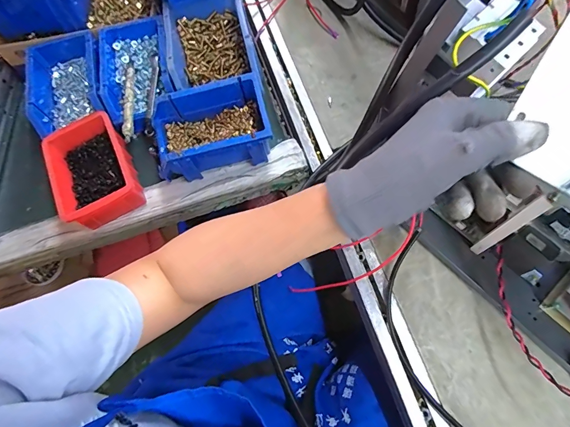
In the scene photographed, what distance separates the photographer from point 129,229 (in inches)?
19.80

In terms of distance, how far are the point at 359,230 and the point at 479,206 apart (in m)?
0.083

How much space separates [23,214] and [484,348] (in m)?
0.639

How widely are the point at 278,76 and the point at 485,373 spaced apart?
52.3 centimetres

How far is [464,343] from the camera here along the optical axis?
41.9 centimetres

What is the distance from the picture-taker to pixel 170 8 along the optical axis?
55.1 cm

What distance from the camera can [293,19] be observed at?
0.650 meters

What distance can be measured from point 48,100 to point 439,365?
675mm

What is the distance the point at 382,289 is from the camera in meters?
0.456

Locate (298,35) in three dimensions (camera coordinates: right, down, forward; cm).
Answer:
(2.5, -31.9, 63.5)

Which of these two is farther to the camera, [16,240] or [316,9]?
[316,9]

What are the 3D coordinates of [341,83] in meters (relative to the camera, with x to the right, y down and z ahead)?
(0.092, -0.213, 0.580)

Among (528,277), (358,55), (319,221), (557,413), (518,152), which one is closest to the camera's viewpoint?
(518,152)

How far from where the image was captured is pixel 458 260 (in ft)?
1.555

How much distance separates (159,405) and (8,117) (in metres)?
0.552

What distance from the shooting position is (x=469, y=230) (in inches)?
17.84

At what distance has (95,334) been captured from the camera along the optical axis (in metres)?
0.251

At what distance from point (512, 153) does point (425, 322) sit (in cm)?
27.9

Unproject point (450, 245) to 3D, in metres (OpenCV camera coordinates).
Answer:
(0.226, 0.044, 0.480)

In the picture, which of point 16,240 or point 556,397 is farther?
point 16,240

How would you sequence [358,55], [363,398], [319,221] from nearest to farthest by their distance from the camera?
[319,221] < [363,398] < [358,55]

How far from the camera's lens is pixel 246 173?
0.508 m
